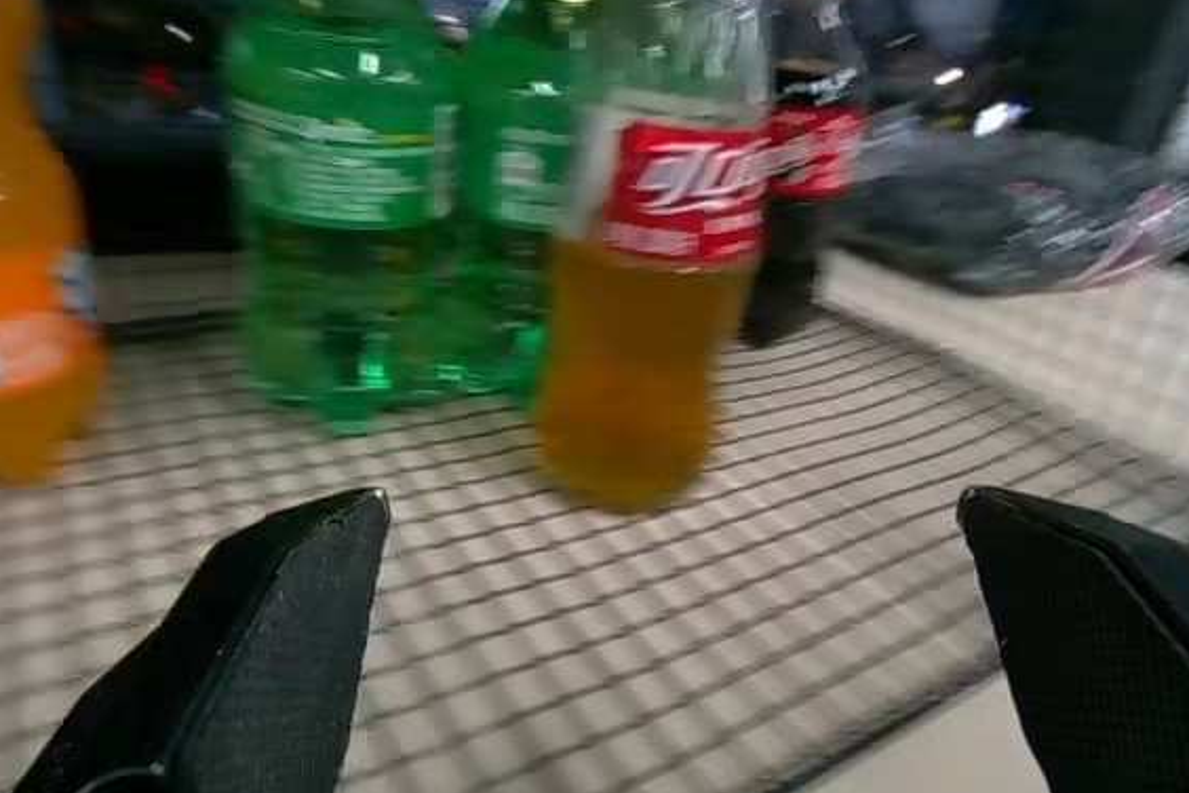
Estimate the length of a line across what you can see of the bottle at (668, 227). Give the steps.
Real size ≈ 5.4 cm
Edge pixels: (562, 206), (760, 245)
Size in pixels = √((760 − 562)² + (245 − 206)²) = 202 px
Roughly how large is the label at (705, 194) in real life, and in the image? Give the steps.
Real size ≈ 3.7 cm
Edge pixels: (612, 186), (759, 200)
Size in pixels = √((759 − 612)² + (200 − 186)²) = 148 px
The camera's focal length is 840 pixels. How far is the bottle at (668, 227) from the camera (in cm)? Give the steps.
Depth = focal length × real size / size in pixels = 840 × 5.4 / 202 = 22.5 cm
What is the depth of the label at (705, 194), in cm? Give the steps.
Depth = focal length × real size / size in pixels = 840 × 3.7 / 148 = 21.0 cm
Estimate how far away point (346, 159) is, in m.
0.217
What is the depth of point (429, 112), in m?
0.225
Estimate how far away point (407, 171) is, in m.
0.225
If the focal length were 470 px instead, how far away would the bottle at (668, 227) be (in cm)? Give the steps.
Depth = focal length × real size / size in pixels = 470 × 5.4 / 202 = 12.6 cm
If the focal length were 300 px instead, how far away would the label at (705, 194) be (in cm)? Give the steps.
Depth = focal length × real size / size in pixels = 300 × 3.7 / 148 = 7.5 cm
